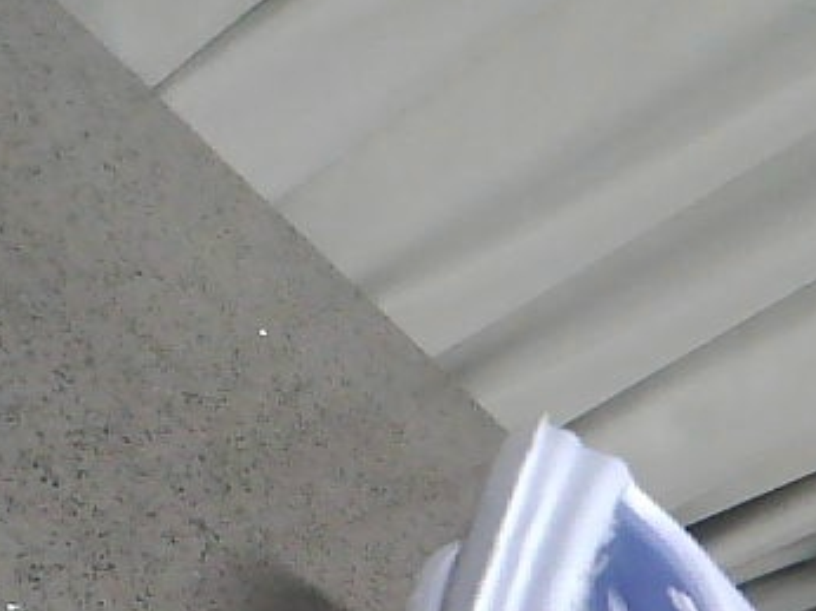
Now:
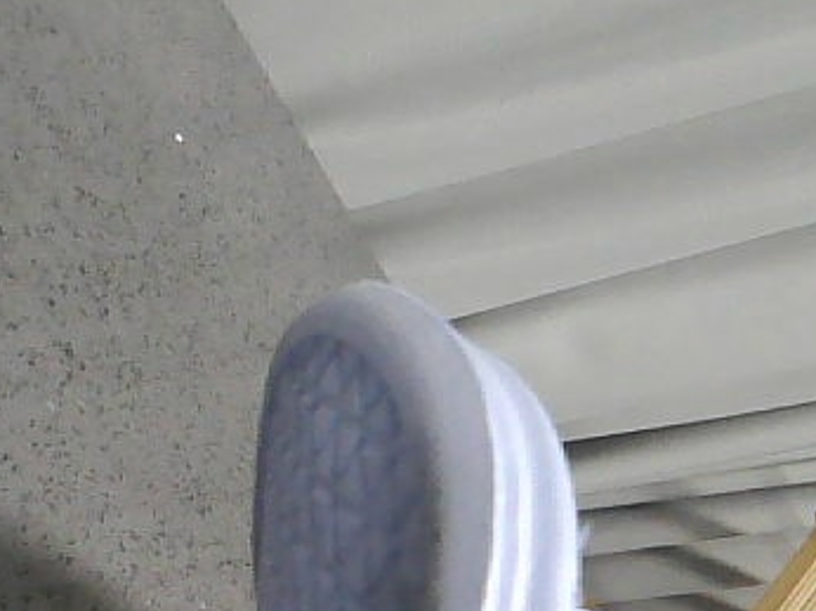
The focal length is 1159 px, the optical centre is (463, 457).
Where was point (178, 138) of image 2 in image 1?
[262, 333]
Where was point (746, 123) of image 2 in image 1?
[767, 182]
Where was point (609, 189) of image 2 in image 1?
[661, 275]
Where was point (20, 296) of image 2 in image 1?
[152, 488]
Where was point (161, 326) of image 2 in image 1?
[278, 490]
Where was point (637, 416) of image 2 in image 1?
[759, 477]
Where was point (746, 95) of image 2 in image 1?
[755, 158]
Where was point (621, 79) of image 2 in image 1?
[636, 177]
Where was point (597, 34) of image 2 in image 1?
[604, 145]
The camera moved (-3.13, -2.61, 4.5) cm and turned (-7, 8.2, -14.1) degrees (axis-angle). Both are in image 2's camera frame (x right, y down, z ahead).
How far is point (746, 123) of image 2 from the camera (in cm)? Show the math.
In image 1: (767, 182)
Lens distortion: small
Without the rotation = (767, 182) rotated by (7, -8.2, 14.1) degrees = (678, 103)
Disparity in x = 678 - 746 = -68 px
Pixels from centre = 678 - 463 = 215 px
Depth = (focal length × move right - pixels from centre × move ahead) / disparity = (1159 × (-3.13) - 215 × 4.5) / (-68) = (-3627.67 - 967.5) / (-68) = -4595.17 / (-68) = 67.6 cm
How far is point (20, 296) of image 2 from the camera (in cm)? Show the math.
In image 1: (152, 488)
Lens distortion: small
Without the rotation = (152, 488) rotated by (7, -8.2, 14.1) degrees = (-16, 242)
Disparity in y = 242 - 296 = -54 px
Pixels from centre = 242 - 457 = -215 px
Depth = (focal length × move down - pixels from centre × move ahead) / disparity = (1159 × (-2.61) - (-215) × 4.5) / (-54) = (-3024.99 - (-967.5)) / (-54) = -2057.49 / (-54) = 38.1 cm
